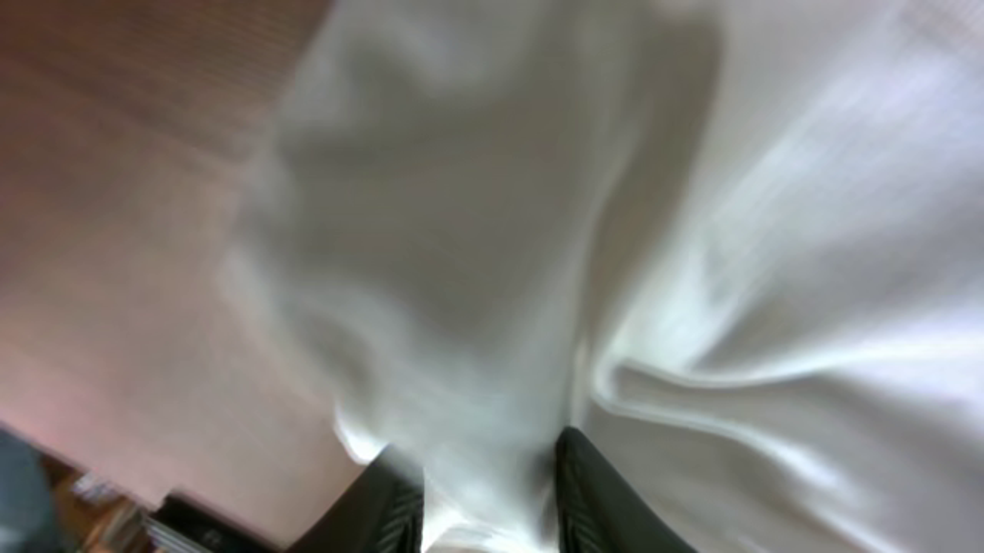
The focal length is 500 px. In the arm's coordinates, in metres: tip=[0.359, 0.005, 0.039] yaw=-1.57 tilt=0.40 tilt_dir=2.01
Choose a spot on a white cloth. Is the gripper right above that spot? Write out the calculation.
White cloth: pixel (612, 214)
Going straight down, the gripper lands at: (553, 313)
Gap right in the image ≈ 0.011 m
Gap up in the image ≈ 0.031 m
Image right, in the arm's axes = (cos(yaw), sin(yaw)) = (cos(-1.57), sin(-1.57)) = (0.001, -1.000)
Image up, in the arm's axes = (-sin(yaw), cos(yaw)) = (1.000, 0.001)
Move = gap right × image right + gap up × image up = 0.011 × (0.001, -1.000) + 0.031 × (1.000, 0.001) = (0.031, -0.011) m
Target = tip + move = (0.359, 0.005) + (0.031, -0.011) = (0.390, -0.006) m
Length of the move = √(0.031² + (-0.011)²) = 0.033 m
Lined up (within 0.02 m)? 0.033 ≥ 0.02, so no
